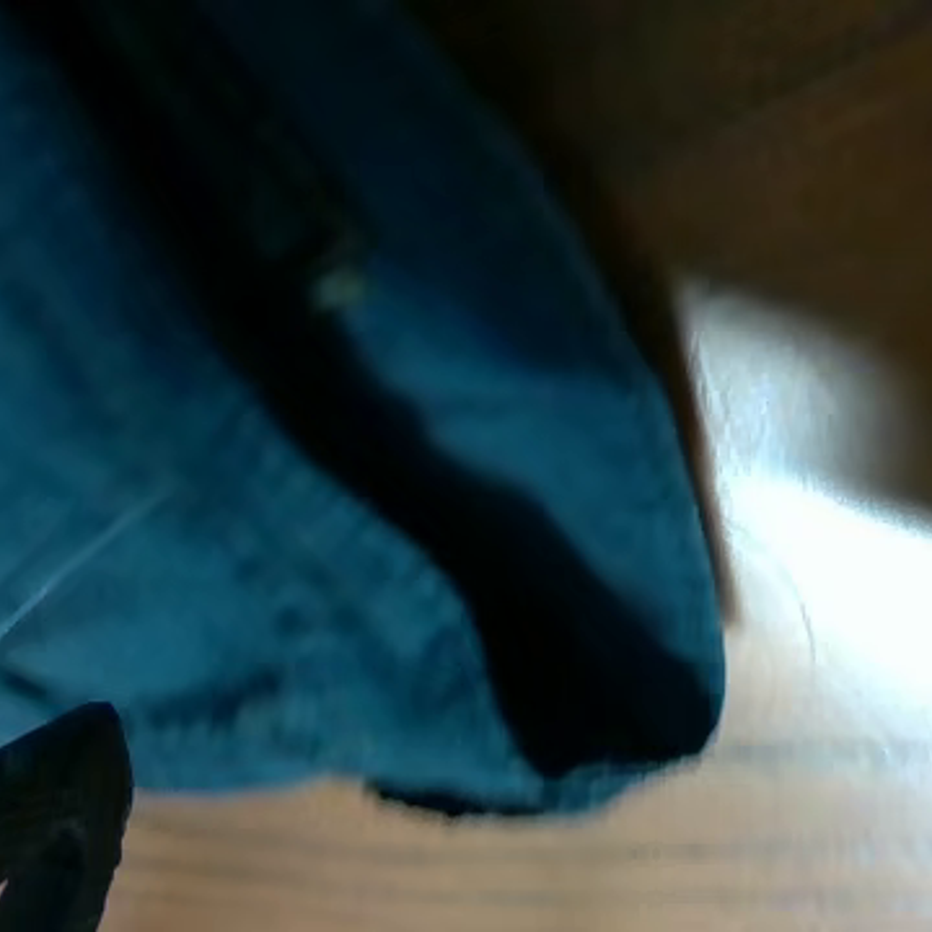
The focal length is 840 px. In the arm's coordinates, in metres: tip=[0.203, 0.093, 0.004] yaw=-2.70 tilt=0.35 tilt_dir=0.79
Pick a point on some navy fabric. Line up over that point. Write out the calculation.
Navy fabric: pixel (355, 560)
Going straight down, the gripper lands at: (576, 672)
Offset right in the picture ≈ -0.028 m
Offset up in the picture ≈ 0.012 m
Picture right, in the arm's axes = (cos(yaw), sin(yaw)) = (cos(-2.70), sin(-2.70)) = (-0.904, -0.427)
Picture up, in the arm's axes = (-sin(yaw), cos(yaw)) = (0.427, -0.904)
Move = offset right · picture right + offset up · picture up = -0.028 · (-0.904, -0.427) + 0.012 · (0.427, -0.904) = (0.030, 0.001) m
Target = tip + move = (0.203, 0.093) + (0.030, 0.001) = (0.233, 0.094) m
Distance to move = √(0.030² + 0.001²) = 0.030 m
Lined up already (within 0.02 m)? 0.030 ≥ 0.02, so no
